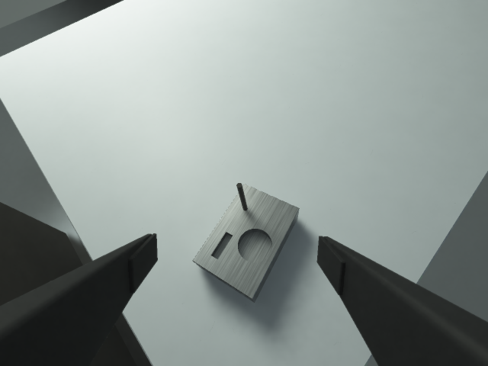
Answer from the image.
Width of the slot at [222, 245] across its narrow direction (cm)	1.0
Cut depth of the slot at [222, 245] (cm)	0.8
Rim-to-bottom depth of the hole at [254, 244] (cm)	1.1
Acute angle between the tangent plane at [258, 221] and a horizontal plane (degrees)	0
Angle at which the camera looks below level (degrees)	57
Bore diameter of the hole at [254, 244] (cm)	4.1
